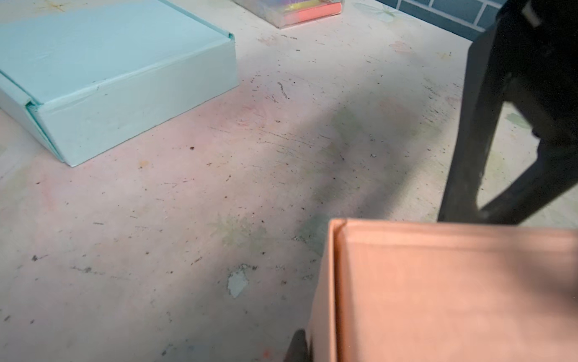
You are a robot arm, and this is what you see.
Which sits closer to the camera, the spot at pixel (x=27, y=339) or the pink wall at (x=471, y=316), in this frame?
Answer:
pink wall at (x=471, y=316)
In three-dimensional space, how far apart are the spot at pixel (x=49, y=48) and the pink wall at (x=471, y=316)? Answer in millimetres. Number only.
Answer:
274
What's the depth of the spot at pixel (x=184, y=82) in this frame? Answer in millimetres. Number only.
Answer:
234
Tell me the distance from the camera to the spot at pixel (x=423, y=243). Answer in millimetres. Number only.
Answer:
58
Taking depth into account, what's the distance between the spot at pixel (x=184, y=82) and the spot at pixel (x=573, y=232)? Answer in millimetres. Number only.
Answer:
245
